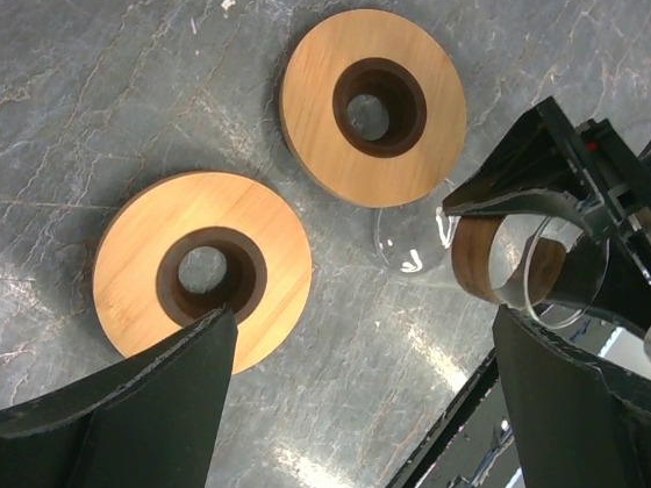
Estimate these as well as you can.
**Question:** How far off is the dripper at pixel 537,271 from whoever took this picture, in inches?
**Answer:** Roughly 10.0 in

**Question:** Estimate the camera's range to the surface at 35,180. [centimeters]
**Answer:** Roughly 25.9 cm

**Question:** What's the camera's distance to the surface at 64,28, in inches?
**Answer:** Roughly 9.9 in

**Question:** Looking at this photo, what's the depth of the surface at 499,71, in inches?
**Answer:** Roughly 15.1 in

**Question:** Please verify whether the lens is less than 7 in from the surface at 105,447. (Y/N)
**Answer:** Y

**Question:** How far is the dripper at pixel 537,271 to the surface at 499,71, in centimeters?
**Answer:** Roughly 20.0 cm

